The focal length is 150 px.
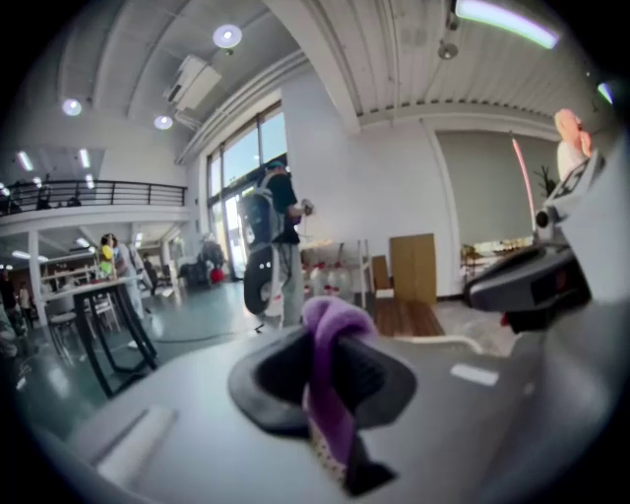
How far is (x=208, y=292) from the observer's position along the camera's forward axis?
305.2 cm

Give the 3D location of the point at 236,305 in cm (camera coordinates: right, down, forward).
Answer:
(-125.6, 83.6, 211.9)

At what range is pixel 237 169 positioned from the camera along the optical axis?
11.130 ft

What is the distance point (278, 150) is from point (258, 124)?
3.842ft

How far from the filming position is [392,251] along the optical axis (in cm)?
189.1

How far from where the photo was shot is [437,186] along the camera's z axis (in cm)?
154.6

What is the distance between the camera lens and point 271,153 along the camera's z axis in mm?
2872

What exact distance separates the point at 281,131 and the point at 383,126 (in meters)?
2.212

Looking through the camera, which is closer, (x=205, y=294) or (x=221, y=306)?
(x=221, y=306)

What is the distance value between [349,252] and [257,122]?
394.1 centimetres

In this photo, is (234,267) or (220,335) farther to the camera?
(234,267)

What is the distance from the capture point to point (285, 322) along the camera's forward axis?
111.8cm

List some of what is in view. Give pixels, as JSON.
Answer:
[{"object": "soft purple cloth towel", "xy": [333, 319]}, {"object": "backpack", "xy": [258, 219]}]

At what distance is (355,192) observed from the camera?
1.986 m

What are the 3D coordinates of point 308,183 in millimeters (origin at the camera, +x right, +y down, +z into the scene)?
(-118, -1113, 2240)

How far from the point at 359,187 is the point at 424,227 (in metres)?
1.047

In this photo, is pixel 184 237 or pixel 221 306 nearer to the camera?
pixel 221 306

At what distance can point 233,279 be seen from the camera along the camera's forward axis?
384.0cm
